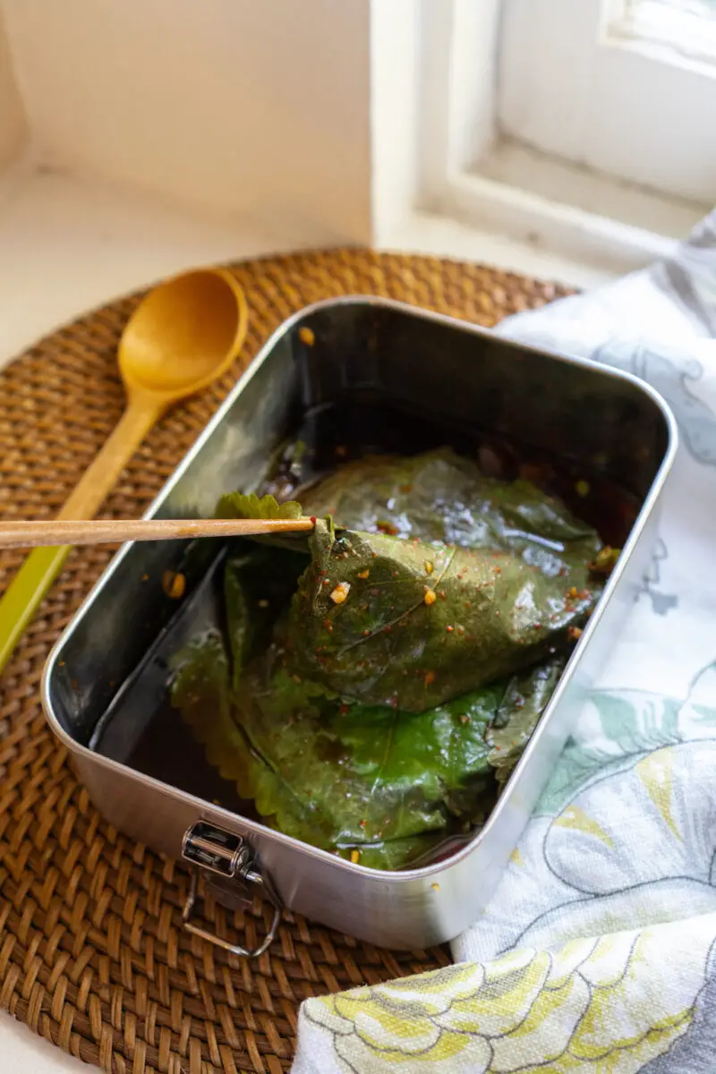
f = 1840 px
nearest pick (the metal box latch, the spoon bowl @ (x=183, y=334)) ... the metal box latch
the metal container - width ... 11.7 centimeters
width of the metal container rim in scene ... 11.3 centimeters
